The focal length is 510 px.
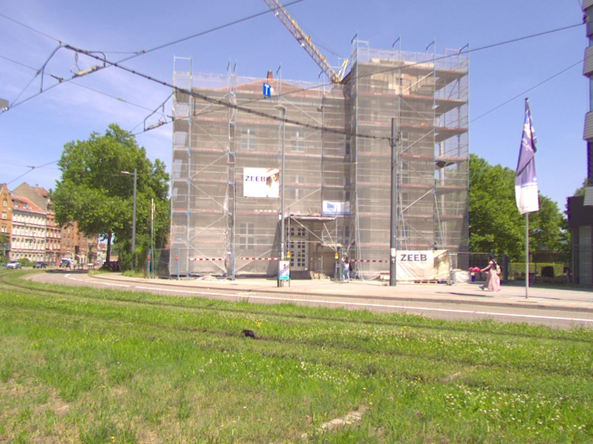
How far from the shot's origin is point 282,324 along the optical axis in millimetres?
11346

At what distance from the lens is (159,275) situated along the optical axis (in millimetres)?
35829

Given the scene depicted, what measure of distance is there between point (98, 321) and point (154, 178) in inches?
1984

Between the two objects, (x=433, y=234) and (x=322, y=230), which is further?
(x=433, y=234)

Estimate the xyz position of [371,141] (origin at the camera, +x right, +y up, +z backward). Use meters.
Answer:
(5.23, 5.52, -36.91)

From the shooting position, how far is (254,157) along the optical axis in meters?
34.6

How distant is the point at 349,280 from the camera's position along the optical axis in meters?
30.1

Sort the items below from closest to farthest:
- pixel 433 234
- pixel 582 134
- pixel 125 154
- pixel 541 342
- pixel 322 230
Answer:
pixel 541 342
pixel 582 134
pixel 322 230
pixel 433 234
pixel 125 154

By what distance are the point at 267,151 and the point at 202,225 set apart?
6927mm

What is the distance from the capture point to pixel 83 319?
1213 cm

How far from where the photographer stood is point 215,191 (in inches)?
1380

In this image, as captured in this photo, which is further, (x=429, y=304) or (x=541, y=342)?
(x=429, y=304)

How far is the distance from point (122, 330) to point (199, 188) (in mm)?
25559

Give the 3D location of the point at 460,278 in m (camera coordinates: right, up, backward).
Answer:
(10.69, -3.67, -34.27)

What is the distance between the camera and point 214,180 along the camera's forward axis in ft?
115

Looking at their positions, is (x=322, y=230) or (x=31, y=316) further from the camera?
(x=322, y=230)

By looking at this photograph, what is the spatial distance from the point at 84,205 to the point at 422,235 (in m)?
35.1

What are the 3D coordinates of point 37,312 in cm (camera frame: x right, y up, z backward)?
(-725, -245, -1360)

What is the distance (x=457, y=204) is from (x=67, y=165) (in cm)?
4219

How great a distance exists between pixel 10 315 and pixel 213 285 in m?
17.9

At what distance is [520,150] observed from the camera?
1854cm

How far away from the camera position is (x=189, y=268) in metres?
32.5

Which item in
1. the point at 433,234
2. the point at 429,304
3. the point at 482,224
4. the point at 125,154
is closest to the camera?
the point at 429,304
